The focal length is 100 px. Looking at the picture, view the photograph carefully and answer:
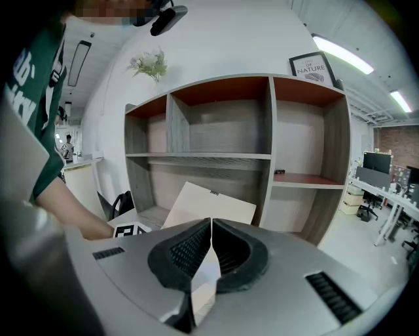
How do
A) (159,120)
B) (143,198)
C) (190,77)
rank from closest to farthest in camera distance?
(190,77)
(159,120)
(143,198)

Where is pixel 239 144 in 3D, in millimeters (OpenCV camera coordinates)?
(103, -92, 358)

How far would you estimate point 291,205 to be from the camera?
0.330m

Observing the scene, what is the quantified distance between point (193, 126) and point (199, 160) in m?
0.149

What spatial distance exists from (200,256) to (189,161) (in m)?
0.368

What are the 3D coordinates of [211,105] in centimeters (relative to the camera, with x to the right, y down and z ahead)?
(-0.1, -25.2, 36.0)

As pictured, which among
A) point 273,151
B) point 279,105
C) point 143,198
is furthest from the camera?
point 143,198

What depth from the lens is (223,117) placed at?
1.168 feet

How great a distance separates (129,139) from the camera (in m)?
0.411

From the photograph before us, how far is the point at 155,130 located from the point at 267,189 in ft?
1.866

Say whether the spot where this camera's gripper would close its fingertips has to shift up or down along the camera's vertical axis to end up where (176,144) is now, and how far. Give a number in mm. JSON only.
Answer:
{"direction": "up", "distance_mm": 140}

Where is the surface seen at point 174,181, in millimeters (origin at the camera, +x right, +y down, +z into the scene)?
(-190, 65, 482)

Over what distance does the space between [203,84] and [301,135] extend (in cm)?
37.5

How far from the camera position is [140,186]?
19.57 inches

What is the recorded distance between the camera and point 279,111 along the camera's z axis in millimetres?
287

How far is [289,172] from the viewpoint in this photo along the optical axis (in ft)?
1.037

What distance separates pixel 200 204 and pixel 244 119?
36.2 cm

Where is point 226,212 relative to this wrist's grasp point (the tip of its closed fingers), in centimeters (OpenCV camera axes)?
(5.7, 9.2, 20.5)

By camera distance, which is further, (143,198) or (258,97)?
(143,198)

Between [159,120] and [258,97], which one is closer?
[258,97]

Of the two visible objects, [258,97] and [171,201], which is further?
[171,201]

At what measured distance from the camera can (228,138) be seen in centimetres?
36.6

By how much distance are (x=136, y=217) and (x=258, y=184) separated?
0.644 meters

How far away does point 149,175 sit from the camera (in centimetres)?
54.4

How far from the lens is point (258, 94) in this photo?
0.878 ft

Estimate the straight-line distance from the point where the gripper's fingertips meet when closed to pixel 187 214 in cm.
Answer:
30.0

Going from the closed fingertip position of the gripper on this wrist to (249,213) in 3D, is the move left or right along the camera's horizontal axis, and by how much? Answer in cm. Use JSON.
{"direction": "right", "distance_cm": 12.4}
